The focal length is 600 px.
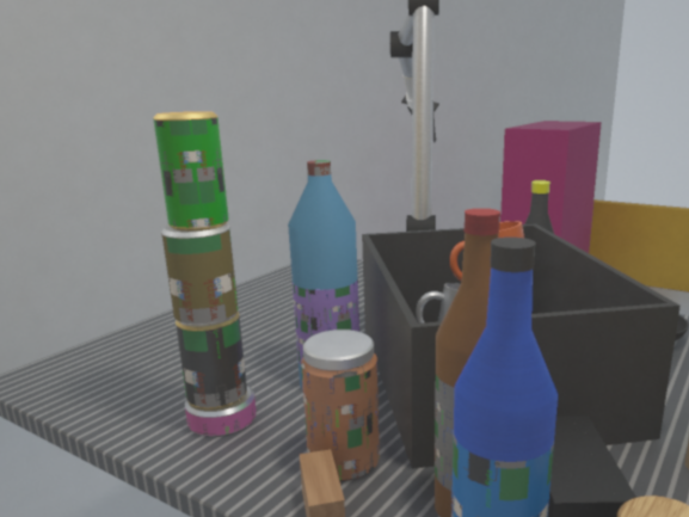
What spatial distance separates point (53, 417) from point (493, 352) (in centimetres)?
63.7

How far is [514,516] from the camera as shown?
0.426 meters

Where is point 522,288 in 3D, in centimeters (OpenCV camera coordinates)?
(12.1, 2.0, 40.2)

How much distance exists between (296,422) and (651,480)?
1.367 ft

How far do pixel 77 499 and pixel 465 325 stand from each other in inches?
64.33

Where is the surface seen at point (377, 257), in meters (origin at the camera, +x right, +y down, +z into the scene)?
(0.048, -0.001, 0.853)

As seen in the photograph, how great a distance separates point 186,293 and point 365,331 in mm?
406

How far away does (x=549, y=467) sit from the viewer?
433 mm

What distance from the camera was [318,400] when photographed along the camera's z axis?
61.3 centimetres

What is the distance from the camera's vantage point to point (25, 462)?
1939 mm

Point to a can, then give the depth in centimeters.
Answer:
(191, 170), 65.1 centimeters

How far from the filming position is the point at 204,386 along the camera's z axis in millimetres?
721

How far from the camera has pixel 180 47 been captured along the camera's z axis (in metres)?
2.731

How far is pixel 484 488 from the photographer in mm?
426

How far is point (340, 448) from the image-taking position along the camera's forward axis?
24.46 inches
